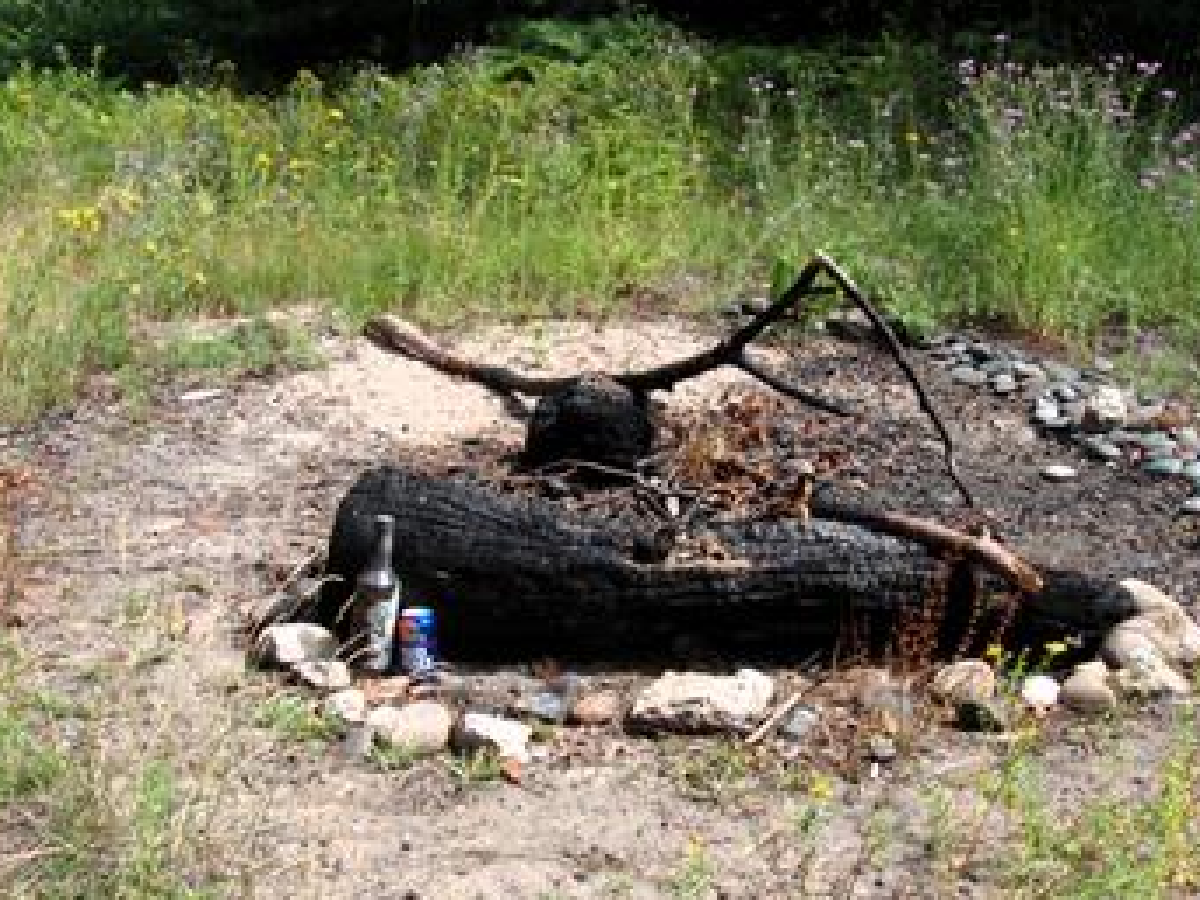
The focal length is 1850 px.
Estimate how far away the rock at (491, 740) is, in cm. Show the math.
Endpoints: (452, 730), (531, 745)
Real size ≈ 15.4 cm
Apparent size = sqrt((531 - 452)^2 + (745 - 730)^2) = 80 px
Distance = focal length * real size / apparent size = 1850 * 15.4 / 80 = 356.1 cm
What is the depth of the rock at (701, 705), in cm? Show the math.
Endpoints: (631, 701), (776, 701)
Real size ≈ 28.5 cm
Apparent size = 776 - 631 = 145 px
Distance = focal length * real size / apparent size = 1850 * 28.5 / 145 = 363.6 cm
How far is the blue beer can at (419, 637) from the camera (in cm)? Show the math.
Endpoints: (417, 605), (417, 677)
Real size ≈ 15.1 cm
Apparent size = 677 - 605 = 72 px
Distance = focal length * real size / apparent size = 1850 * 15.1 / 72 = 388.0 cm
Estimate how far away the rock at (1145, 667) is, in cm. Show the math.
Endpoints: (1120, 627), (1179, 696)
Real size ≈ 18.6 cm
Apparent size = sqrt((1179 - 1120)^2 + (696 - 627)^2) = 91 px
Distance = focal length * real size / apparent size = 1850 * 18.6 / 91 = 378.1 cm
